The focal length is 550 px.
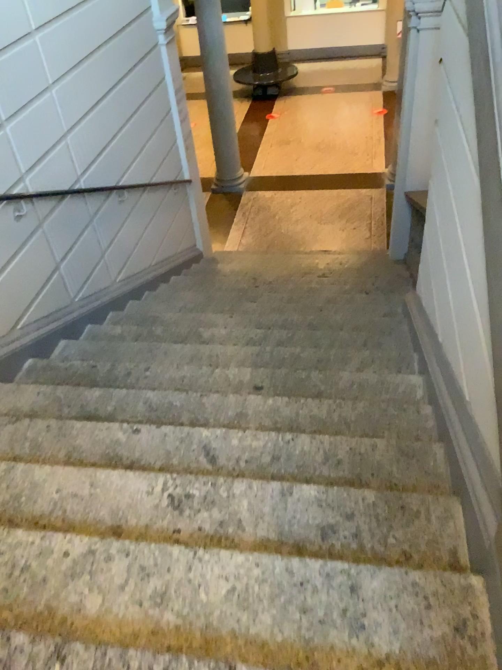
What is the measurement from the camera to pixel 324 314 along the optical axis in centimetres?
403

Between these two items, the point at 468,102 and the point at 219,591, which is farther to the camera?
the point at 468,102

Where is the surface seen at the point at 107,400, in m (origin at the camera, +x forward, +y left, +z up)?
(2.71, 0.70, -0.35)

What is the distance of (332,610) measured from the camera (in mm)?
1392

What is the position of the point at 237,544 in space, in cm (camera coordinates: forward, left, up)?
(168, 4, -65)

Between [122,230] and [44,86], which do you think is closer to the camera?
[44,86]

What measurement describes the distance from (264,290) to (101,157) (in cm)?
170

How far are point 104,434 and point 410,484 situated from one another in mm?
1268

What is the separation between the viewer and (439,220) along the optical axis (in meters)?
2.71

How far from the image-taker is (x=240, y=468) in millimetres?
2080

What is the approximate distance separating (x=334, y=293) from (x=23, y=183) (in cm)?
252

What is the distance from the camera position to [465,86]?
2111mm

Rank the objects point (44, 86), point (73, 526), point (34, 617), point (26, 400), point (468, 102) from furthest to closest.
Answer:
point (44, 86) > point (26, 400) > point (468, 102) > point (73, 526) > point (34, 617)

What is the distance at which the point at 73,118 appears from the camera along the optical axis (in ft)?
12.1

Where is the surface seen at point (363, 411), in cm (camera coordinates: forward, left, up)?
(254, -52, -38)

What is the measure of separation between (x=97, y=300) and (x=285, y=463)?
8.24ft

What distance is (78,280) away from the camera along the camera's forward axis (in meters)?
3.85

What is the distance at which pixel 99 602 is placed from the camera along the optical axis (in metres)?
1.47

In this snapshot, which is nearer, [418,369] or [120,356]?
[418,369]

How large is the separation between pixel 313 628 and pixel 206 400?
1.42 m

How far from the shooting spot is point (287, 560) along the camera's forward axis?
1.55m

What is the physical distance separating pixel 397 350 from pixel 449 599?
2.01 meters

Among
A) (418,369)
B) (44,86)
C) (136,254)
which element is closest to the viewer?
(418,369)
